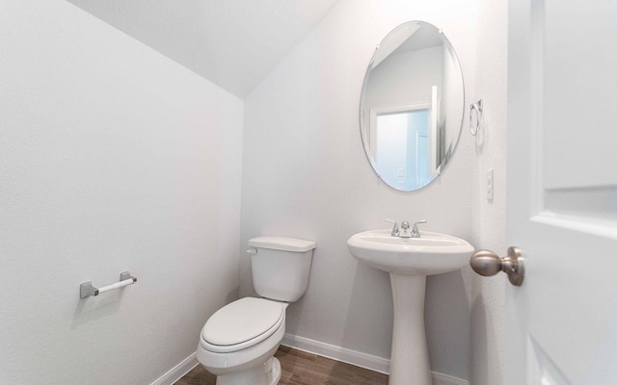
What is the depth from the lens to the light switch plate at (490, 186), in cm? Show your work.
Opposite edges: (490, 169), (489, 203)
Actual size across the view: about 13.6 cm
Size in pixels = sqrt((490 - 489)^2 + (203 - 169)^2) = 34 px
Focal length: about 240 px
Depth = focal length * actual size / size in pixels = 240 * 13.6 / 34 = 96.0 cm
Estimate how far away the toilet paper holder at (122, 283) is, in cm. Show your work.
Opposite edges: (79, 292), (136, 277)
Actual size across the view: about 24.1 cm
Size in pixels = sqrt((136 - 79)^2 + (292 - 277)^2) = 59 px
Depth = focal length * actual size / size in pixels = 240 * 24.1 / 59 = 98.0 cm
